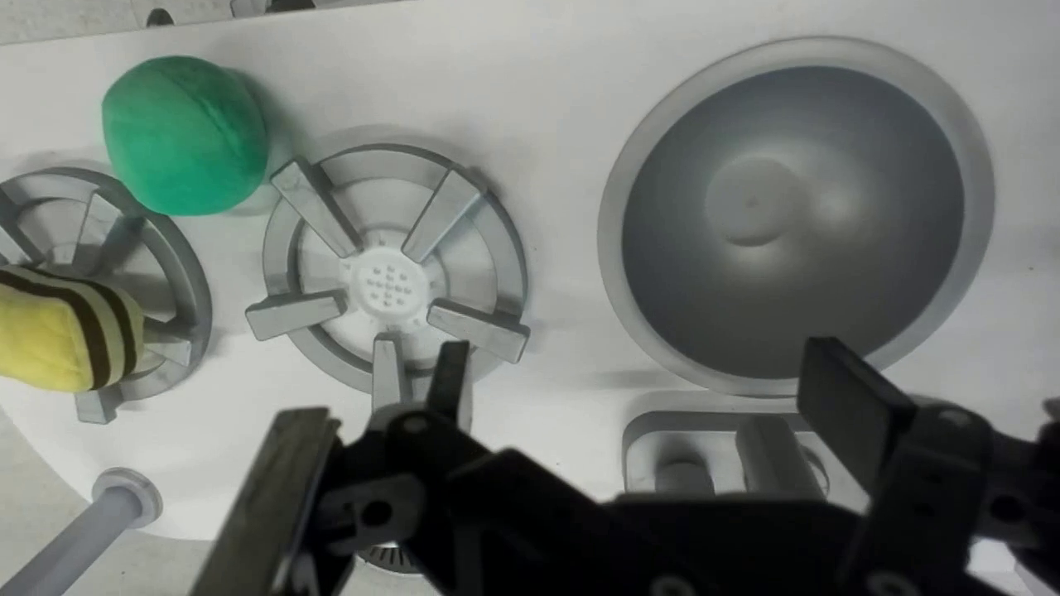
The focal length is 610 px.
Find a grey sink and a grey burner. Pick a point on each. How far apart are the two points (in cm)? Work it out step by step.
Grey sink: pixel (611, 224), depth ≈ 28.2 cm
Grey burner: pixel (489, 326), depth ≈ 29.8 cm
Gap in the image plane ≈ 7.5 cm
Depth gap = 29.8 - 28.2 = 1.6 cm
Straight-line distance = √(gap in the image plane² + depth gap²) = √(7.5² + 1.6²) = 7.7 cm
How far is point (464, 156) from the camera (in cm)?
28.9
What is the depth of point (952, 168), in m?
0.249
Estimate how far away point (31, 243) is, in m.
0.330
